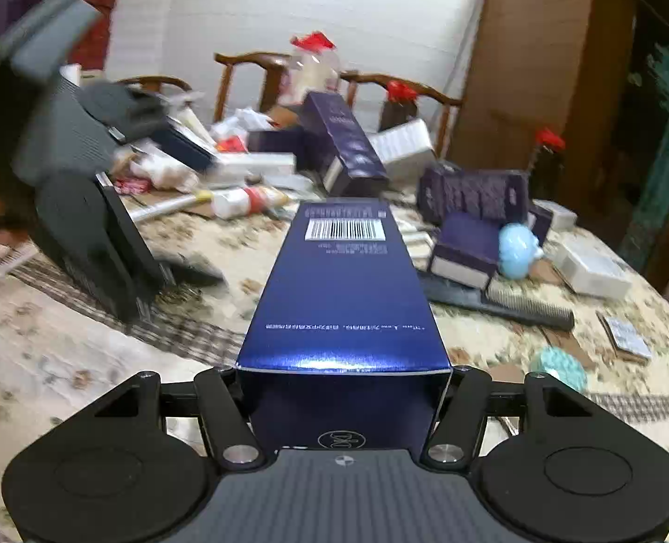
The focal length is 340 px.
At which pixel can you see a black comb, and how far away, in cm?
[502,302], 26.9 cm

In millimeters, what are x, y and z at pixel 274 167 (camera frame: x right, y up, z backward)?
(-74, 126, -409)

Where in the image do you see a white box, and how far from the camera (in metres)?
[591,270], 0.306 metres

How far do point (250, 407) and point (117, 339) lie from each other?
14.1cm

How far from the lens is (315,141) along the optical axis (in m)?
0.437

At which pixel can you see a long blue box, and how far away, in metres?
[341, 288], 0.114 metres

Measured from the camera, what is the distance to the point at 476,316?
262 mm

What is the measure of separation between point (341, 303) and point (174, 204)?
0.288 m

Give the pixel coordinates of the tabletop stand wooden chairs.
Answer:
(272, 85)

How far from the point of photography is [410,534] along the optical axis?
0.039 metres

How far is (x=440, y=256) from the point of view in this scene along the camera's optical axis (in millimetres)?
290

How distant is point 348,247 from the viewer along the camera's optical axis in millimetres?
141

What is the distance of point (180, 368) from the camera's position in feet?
0.561

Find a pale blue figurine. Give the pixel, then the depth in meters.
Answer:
[518, 251], 0.319 meters

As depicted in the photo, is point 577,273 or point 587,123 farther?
point 587,123

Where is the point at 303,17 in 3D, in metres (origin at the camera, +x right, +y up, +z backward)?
(-0.140, 1.065, -1.183)

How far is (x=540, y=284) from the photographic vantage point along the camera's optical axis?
0.336 m

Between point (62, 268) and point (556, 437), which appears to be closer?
point (556, 437)

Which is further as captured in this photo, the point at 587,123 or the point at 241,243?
the point at 587,123

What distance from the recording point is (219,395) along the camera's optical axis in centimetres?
7.8

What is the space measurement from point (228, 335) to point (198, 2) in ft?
5.477

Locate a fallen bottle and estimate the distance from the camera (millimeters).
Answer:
(241, 200), 334 millimeters

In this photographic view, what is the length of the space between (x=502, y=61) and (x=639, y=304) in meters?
1.110
